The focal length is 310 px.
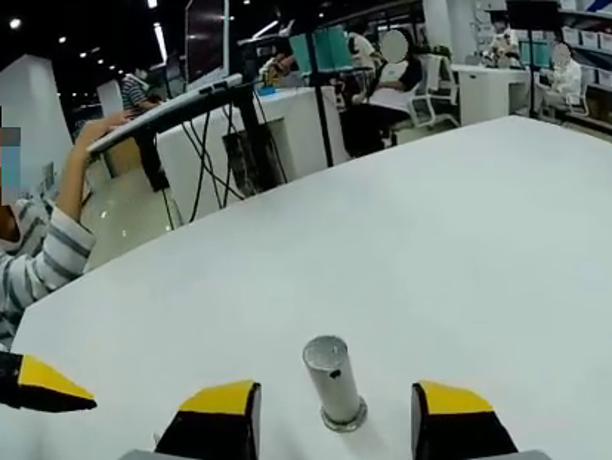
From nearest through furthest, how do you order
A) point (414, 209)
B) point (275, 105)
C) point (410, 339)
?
point (410, 339)
point (414, 209)
point (275, 105)

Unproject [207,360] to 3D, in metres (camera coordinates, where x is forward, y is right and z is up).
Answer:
(0.208, -0.073, -0.094)

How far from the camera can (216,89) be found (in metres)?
0.410

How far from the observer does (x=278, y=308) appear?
0.802 ft

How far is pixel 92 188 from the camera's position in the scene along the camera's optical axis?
407.2cm

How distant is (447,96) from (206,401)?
353.2 cm

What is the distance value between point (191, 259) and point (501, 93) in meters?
3.360

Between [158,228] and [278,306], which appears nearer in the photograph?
[278,306]

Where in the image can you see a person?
[21, 256]

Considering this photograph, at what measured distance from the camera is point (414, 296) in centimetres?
22.5

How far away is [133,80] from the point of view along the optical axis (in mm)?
2532

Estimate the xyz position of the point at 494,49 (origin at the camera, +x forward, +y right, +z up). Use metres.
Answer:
(3.085, 2.445, 2.441)

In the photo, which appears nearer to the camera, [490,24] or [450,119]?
[450,119]

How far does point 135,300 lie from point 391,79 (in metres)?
2.306

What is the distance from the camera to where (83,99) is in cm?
393.4

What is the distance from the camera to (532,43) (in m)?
2.252

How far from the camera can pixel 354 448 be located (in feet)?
0.442

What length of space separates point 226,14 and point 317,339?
48.3 centimetres
